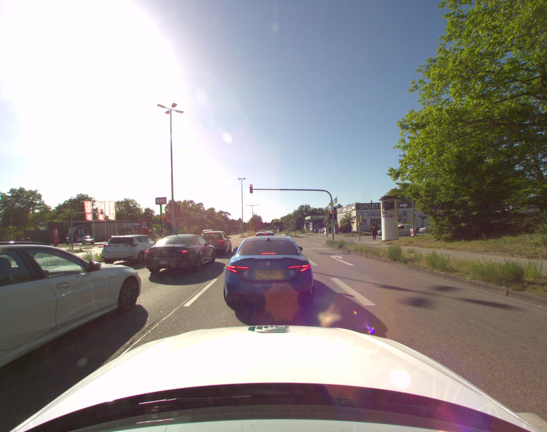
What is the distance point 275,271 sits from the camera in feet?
15.3

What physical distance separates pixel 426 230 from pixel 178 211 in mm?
65127

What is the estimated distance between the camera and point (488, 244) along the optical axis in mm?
12279

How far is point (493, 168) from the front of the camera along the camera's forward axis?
13138 mm

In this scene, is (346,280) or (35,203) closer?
(346,280)

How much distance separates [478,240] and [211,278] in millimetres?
13877

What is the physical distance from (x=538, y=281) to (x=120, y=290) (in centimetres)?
912

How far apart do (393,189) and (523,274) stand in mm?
81438

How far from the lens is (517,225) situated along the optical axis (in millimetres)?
13343

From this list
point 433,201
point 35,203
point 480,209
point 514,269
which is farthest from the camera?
point 35,203

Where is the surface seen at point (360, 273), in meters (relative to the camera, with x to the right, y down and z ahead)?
(3.01, 2.01, 8.82)

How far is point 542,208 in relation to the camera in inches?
418

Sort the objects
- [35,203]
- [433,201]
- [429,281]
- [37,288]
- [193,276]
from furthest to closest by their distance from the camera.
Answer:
1. [35,203]
2. [433,201]
3. [193,276]
4. [429,281]
5. [37,288]

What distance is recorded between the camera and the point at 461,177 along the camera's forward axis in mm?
13902

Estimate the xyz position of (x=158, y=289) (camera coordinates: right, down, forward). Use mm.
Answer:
(-3101, 1950, 6539)

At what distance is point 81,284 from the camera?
139 inches

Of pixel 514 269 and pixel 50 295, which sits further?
pixel 514 269

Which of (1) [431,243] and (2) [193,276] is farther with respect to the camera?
(1) [431,243]

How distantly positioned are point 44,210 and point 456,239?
103062mm

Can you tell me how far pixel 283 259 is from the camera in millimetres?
4645

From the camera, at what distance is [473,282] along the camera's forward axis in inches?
268

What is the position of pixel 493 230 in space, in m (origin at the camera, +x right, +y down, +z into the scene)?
(11.86, 0.81, 14.02)

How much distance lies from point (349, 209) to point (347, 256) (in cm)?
4715
